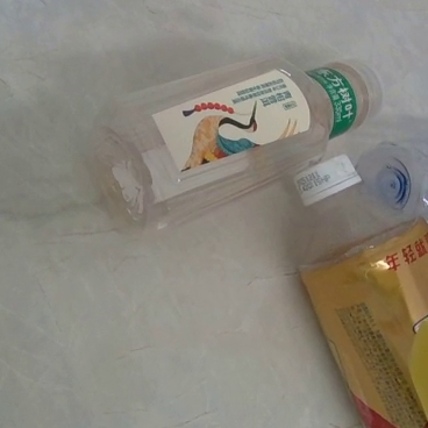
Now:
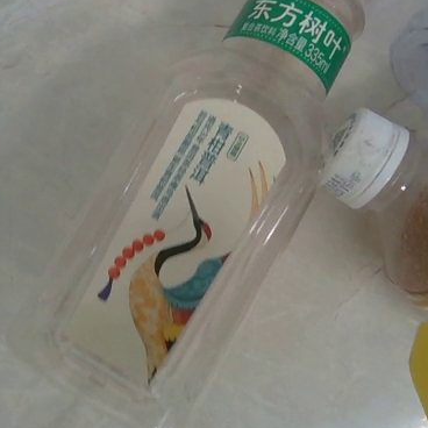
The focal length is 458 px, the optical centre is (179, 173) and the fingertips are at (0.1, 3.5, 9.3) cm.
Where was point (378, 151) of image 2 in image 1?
[345, 172]
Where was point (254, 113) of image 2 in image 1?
[304, 99]
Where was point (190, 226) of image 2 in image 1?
[248, 118]
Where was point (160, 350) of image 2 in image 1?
[198, 160]
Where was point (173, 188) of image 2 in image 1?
[249, 97]
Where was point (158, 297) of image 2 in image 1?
[213, 135]
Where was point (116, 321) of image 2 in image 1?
[184, 129]
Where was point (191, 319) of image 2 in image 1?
[223, 158]
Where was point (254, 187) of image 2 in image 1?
[287, 128]
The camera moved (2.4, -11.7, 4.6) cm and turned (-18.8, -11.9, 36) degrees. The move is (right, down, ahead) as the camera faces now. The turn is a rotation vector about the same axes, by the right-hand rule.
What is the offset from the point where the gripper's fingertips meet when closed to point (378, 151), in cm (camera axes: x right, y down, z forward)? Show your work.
Same point in image 1: (345, 172)
Lens distortion: small
Without the rotation = (345, 172) rotated by (18.8, 11.9, -36) degrees = (388, -138)
Shift in y = -138 - 151 = -289 px
Pixels from centre = -138 - 173 = -311 px
Depth = (focal length · move down - pixels from centre · move ahead) / shift = (458 · (-11.7) - (-311) · 4.6) / (-289) = (-5358.6 - (-1430.6)) / (-289) = -3928 / (-289) = 13.6 cm
Right of the camera = (x - centre x) · depth / focal length = (378 - 179) · 13.6 / 458 = 5.9 cm
Down from the camera = (y - centre y) · depth / focal length = (151 - 173) · 13.6 / 458 = -0.7 cm
From the fingertips = (right, down, depth) - fingertips = (5.9, -0.7, 13.6) - (0.1, 3.5, 9.3) = (5.8, -4.2, 4.3) cm
Between the fingers? no
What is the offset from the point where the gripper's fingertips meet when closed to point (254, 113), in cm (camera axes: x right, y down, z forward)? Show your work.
Same point in image 1: (304, 99)
Lens distortion: small
Without the rotation = (304, 99) rotated by (18.8, 11.9, -36) degrees = (297, -184)
Shift in y = -184 - 113 = -297 px
Pixels from centre = -184 - 173 = -357 px
Depth = (focal length · move down - pixels from centre · move ahead) / shift = (458 · (-11.7) - (-357) · 4.6) / (-297) = (-5358.6 - (-1642.2)) / (-297) = -3716.4 / (-297) = 12.5 cm
Right of the camera = (x - centre x) · depth / focal length = (254 - 179) · 12.5 / 458 = 2.0 cm
Down from the camera = (y - centre y) · depth / focal length = (113 - 173) · 12.5 / 458 = -1.6 cm
From the fingertips = (right, down, depth) - fingertips = (2.0, -1.6, 12.5) - (0.1, 3.5, 9.3) = (1.9, -5.1, 3.2) cm
Between the fingers? no
